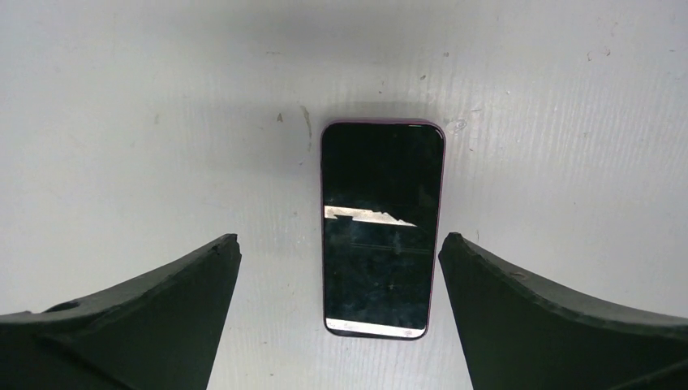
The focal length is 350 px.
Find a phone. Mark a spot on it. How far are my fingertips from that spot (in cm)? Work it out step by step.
Where the fingertips would meet: pixel (341, 240), depth ≈ 14.9 cm
Phone: pixel (380, 156), depth ≈ 20.4 cm
Ahead = object depth − fingertip depth = 20.4 − 14.9 = 5.5 cm
Right of the fingertips ≈ 2.2 cm
Down from the fingertips ≈ -4.2 cm
Straight-line distance = √(ahead² + right² + down²) = √(5.5² + 2.2² + (-4.2)²) = 7.3 cm
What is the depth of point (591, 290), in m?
0.22
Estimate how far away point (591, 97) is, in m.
0.19
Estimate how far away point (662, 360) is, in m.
0.06
